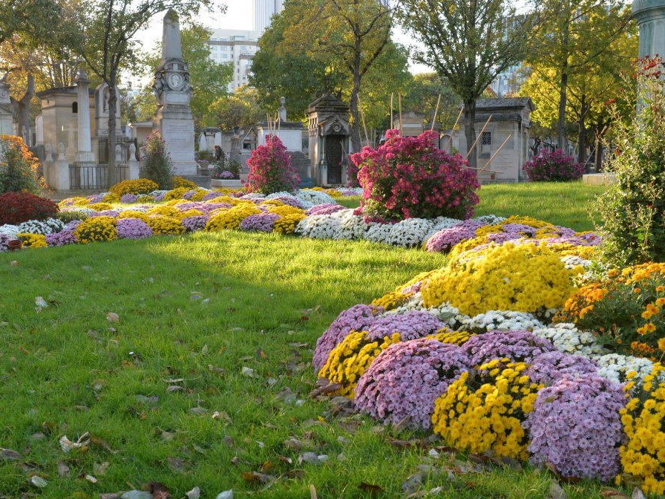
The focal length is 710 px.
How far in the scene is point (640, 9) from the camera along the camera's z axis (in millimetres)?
12934

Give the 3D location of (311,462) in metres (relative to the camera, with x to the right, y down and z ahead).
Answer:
(-0.11, 1.12, 3.71)

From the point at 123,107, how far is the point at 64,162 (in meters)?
36.5

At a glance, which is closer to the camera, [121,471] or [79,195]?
[121,471]

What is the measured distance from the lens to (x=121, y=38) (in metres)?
29.5

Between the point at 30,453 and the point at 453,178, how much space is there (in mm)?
8274

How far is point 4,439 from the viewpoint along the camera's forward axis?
3960 mm

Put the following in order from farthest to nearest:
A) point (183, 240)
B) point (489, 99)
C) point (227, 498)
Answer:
point (489, 99), point (183, 240), point (227, 498)

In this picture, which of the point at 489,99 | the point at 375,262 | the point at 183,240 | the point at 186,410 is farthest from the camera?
the point at 489,99

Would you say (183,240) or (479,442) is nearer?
(479,442)

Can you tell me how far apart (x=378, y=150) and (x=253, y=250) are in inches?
110

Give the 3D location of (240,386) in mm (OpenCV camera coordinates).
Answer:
(-638, 952, 4885)

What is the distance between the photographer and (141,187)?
2243 centimetres

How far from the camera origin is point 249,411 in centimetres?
440

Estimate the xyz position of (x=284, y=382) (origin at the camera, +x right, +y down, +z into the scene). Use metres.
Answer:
(-0.34, 0.94, 4.97)

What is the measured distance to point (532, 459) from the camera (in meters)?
3.66

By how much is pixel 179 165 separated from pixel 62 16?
7731mm

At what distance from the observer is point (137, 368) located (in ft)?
16.9

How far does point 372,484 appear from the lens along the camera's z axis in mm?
3418

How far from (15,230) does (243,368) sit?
8.74 metres

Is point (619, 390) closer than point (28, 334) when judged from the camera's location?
Yes

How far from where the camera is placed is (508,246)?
5710mm

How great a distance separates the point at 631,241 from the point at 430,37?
20063 mm
